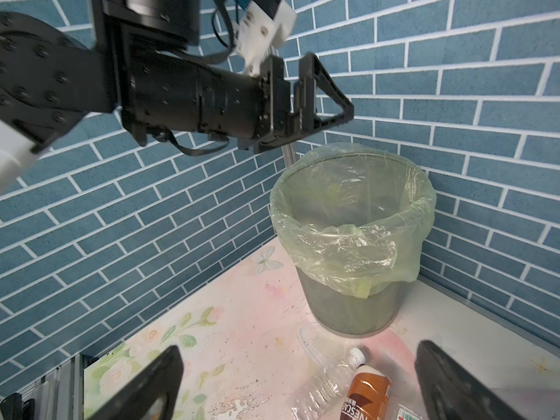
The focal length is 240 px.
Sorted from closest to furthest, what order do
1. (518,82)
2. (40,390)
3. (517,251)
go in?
(518,82) → (517,251) → (40,390)

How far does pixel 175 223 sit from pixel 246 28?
0.522 metres

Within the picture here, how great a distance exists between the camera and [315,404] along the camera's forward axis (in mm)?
404

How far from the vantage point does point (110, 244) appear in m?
0.584

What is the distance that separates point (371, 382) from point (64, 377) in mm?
690

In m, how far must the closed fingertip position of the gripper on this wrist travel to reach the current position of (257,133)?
0.205

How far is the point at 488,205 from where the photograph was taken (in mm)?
389

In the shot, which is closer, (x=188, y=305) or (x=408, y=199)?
(x=408, y=199)

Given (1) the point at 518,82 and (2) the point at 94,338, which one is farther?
(2) the point at 94,338

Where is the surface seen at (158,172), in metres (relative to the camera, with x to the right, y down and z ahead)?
(-0.290, -0.083, 0.600)

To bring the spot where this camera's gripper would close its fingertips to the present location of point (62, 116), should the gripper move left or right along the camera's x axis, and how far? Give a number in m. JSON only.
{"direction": "left", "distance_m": 0.158}

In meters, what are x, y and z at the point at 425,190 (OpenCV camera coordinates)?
(0.217, -0.027, 0.338)

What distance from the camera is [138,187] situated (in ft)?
1.917

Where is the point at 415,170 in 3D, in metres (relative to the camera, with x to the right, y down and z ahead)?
(0.235, -0.063, 0.394)

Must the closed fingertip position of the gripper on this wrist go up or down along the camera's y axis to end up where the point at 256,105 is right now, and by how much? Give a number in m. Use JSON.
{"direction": "up", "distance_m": 0.149}

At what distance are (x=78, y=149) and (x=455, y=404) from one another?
0.651 m

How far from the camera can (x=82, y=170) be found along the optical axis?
517mm

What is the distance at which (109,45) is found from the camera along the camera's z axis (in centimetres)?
18.4

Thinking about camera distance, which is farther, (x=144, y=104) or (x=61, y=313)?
(x=61, y=313)

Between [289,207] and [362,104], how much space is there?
0.264m

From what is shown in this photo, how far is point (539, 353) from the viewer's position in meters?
0.373

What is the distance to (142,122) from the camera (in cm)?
21.2

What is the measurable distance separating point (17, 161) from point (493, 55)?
521 millimetres

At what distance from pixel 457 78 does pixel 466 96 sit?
0.028 m

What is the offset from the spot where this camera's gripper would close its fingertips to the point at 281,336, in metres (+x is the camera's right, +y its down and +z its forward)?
(-0.001, 0.213, 0.430)

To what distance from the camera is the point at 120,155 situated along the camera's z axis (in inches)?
21.51

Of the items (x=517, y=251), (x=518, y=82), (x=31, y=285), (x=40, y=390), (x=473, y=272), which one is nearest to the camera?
(x=518, y=82)
